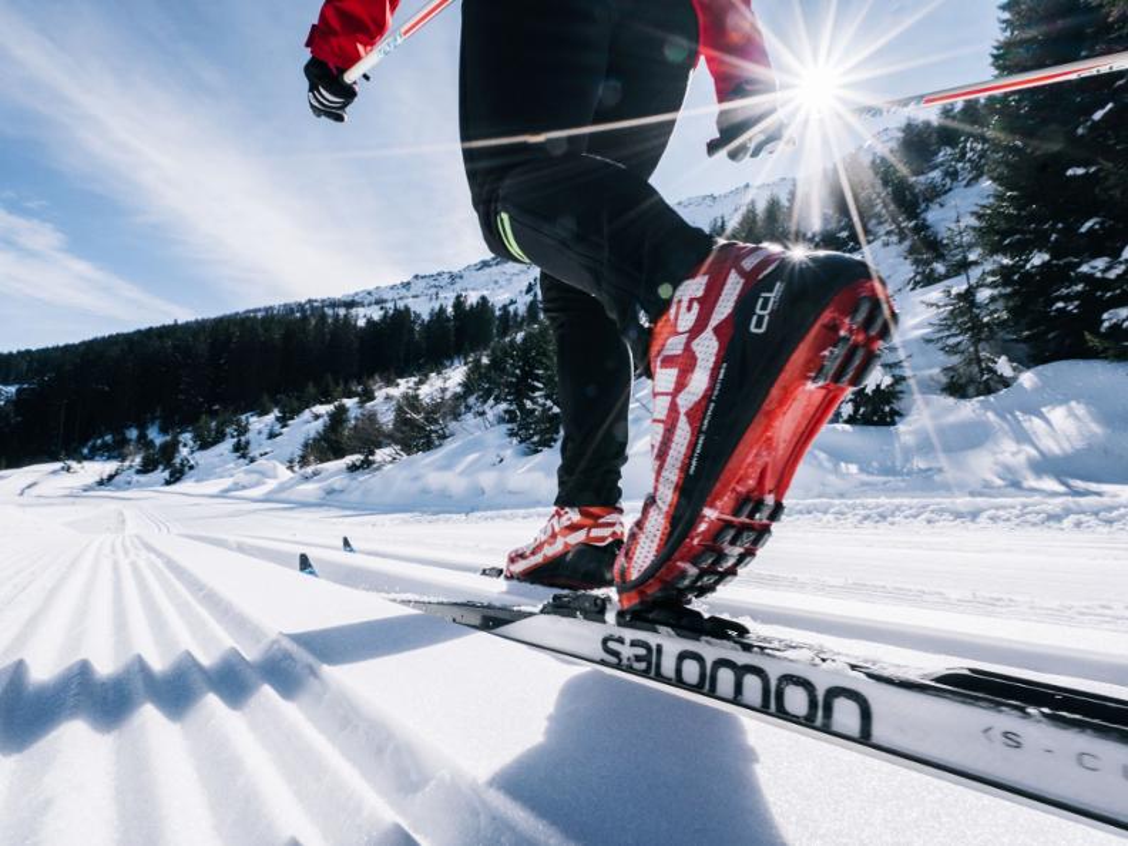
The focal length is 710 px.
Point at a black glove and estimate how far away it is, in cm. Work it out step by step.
Position in the image: (748, 124)
Edge pixels: (728, 155), (771, 91)
Size in pixels = sqrt((771 - 728)**2 + (155 - 91)**2) = 77 px
True size ~ 9.2 cm
Depth = focal length * true size / size in pixels = 710 * 9.2 / 77 = 84.8 cm
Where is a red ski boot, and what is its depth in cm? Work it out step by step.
Position in the image: (741, 409)
Edge pixels: (641, 614), (815, 255)
Size in pixels = sqrt((815 - 641)**2 + (614 - 255)**2) = 399 px
True size ~ 31.0 cm
Depth = focal length * true size / size in pixels = 710 * 31.0 / 399 = 55.2 cm
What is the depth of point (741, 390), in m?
0.539
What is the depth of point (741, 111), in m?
0.840
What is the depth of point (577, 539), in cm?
87.9
